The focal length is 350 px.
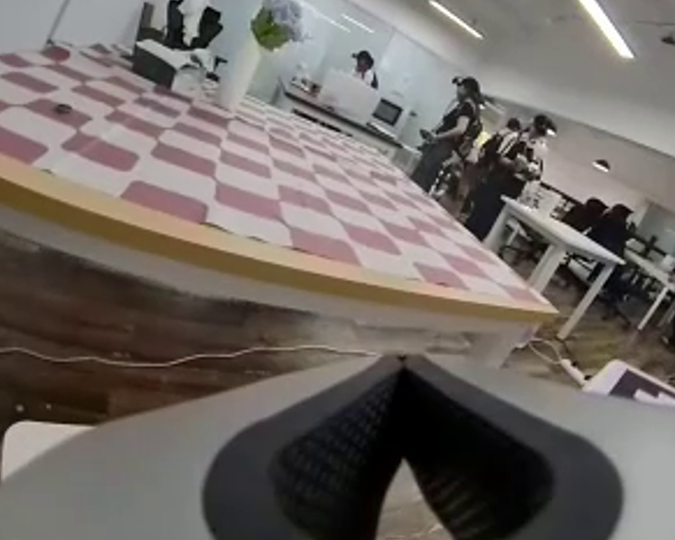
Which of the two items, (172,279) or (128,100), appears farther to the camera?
(128,100)

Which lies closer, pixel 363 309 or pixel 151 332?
pixel 363 309

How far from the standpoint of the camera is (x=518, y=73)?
13.613ft

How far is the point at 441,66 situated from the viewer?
428.8cm

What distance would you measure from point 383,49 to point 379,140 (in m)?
3.164

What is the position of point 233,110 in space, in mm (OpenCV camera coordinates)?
(-250, -358, 741)

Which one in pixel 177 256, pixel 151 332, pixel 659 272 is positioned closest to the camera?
pixel 177 256

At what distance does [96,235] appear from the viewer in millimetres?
278

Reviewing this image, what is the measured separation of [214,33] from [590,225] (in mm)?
4367

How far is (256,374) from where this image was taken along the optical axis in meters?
1.113

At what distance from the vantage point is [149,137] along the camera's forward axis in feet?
1.406

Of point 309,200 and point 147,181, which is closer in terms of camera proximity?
point 147,181

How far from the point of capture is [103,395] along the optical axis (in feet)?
2.749

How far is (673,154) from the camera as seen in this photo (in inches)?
110.09

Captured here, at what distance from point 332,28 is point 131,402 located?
465.1 cm

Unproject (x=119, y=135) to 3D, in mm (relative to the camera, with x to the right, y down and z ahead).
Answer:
(-281, -156, 391)

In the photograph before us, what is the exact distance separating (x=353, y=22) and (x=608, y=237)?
4.136 meters

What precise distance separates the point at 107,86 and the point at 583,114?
5.009m

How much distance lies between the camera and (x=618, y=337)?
2796 millimetres

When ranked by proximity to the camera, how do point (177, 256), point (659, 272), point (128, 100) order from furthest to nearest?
point (659, 272) → point (128, 100) → point (177, 256)

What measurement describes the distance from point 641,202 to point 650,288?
1207 millimetres

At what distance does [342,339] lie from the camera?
141.9 centimetres

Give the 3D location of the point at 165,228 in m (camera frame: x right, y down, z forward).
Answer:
(-0.151, -0.032, 0.296)
